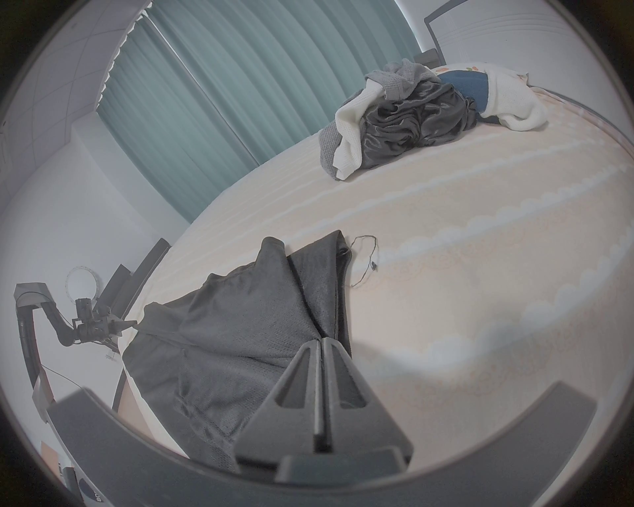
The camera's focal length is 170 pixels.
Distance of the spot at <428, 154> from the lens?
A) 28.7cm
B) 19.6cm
B

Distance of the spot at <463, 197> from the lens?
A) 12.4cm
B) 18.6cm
A

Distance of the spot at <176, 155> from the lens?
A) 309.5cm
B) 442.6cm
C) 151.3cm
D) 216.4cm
C

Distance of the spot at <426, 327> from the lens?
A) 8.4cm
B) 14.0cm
A

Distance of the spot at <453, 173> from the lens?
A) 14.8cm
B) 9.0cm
A

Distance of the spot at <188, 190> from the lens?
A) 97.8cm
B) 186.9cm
B

